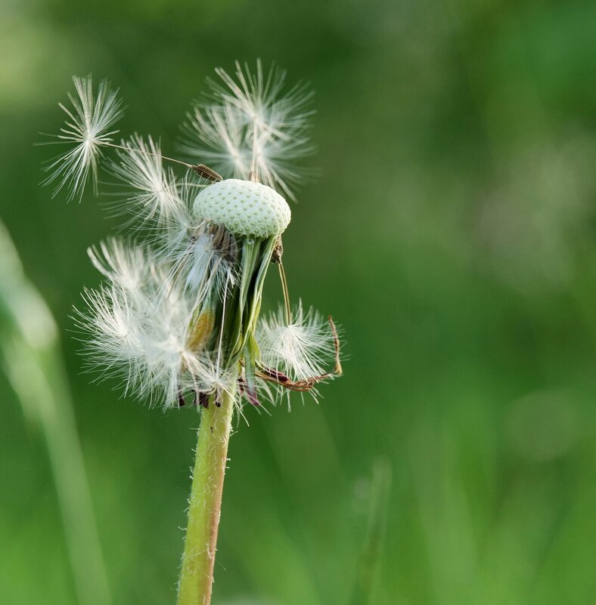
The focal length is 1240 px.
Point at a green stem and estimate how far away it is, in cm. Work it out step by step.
Position in the image: (205, 503)
Endpoints: (191, 604), (225, 393)
Size in pixels = sqrt((225 - 191)^2 + (604 - 393)^2) = 214 px
True size: about 2.2 cm
Distance = focal length * true size / size in pixels = 1240 * 2.2 / 214 = 12.7 cm
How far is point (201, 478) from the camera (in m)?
0.127
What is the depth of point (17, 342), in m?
0.146
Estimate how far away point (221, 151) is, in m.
0.188
